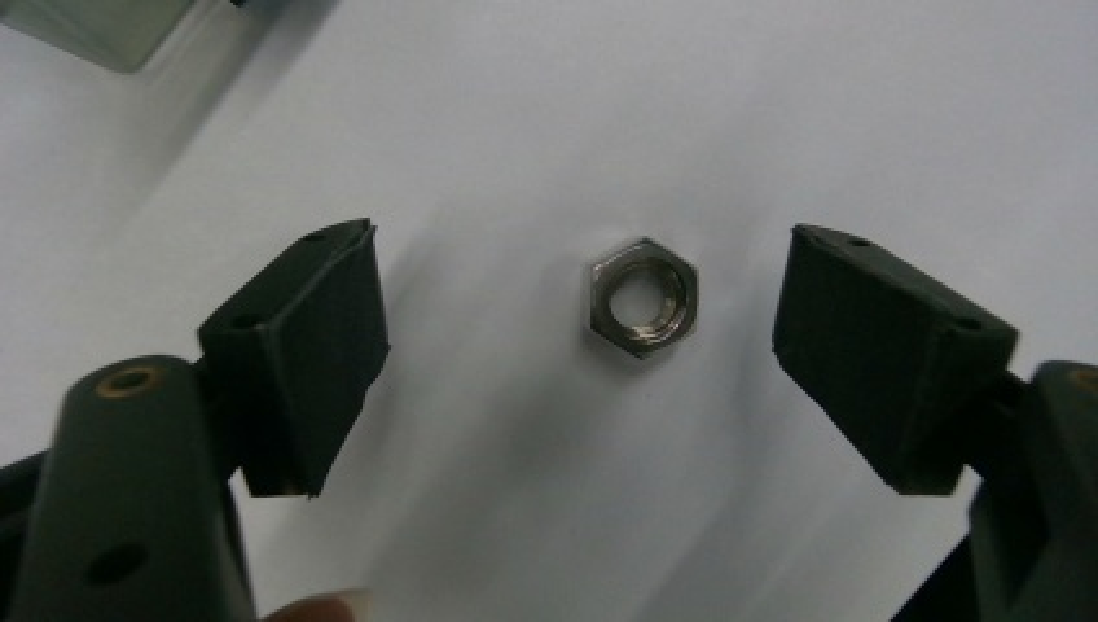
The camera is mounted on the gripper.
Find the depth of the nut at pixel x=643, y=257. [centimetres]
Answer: 10.4 centimetres
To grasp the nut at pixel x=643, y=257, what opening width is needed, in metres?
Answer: 0.020 metres
